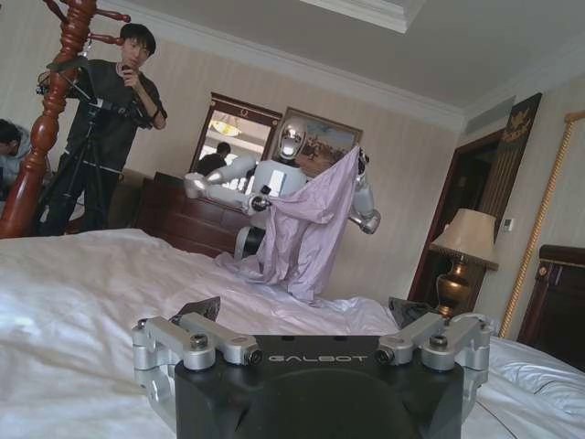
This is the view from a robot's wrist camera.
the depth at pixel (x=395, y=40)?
It's 2.81 m away.
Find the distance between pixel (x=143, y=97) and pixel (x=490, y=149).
Straight line: 2.80 m.
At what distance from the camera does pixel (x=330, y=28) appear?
Pixel (x=330, y=28) sits about 2.93 m away.
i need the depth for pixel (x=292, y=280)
About 1.46 m.
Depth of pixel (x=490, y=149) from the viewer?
The depth is 3.09 m.
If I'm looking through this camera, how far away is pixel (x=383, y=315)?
Estimated at 1.35 m.
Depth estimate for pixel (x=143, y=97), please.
Around 2.05 m.
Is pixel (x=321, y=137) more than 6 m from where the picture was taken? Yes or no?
No
